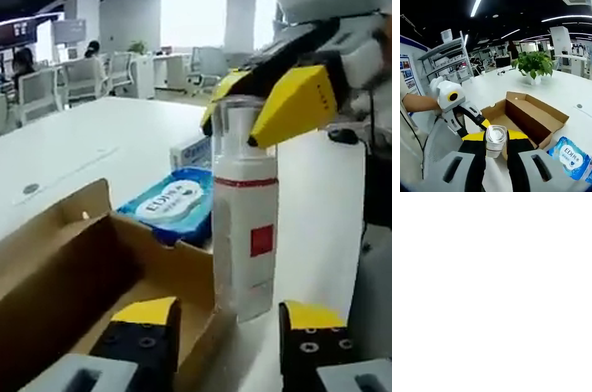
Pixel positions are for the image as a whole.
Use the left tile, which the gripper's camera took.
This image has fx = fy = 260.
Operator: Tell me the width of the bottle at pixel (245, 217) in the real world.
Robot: roughly 3.1 centimeters
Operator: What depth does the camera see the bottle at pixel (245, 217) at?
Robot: It's roughly 11.9 centimeters from the lens.
